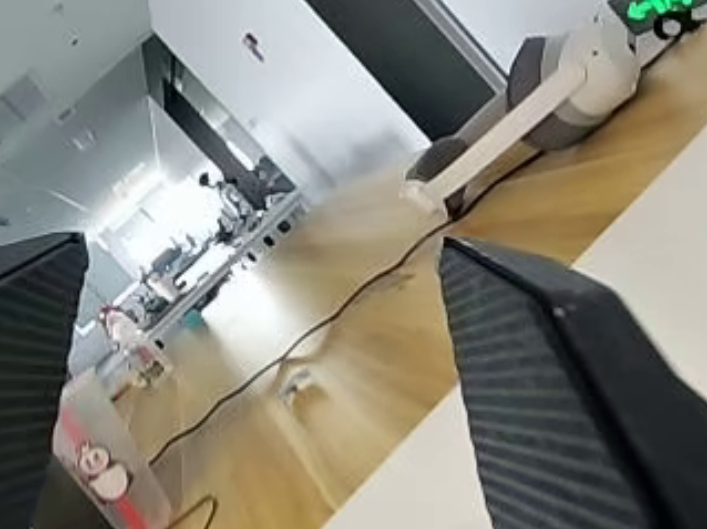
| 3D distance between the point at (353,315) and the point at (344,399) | 199 millimetres |
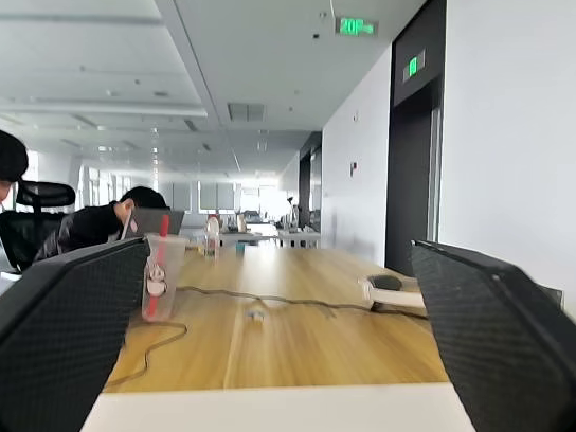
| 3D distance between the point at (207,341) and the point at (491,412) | 559 millimetres |
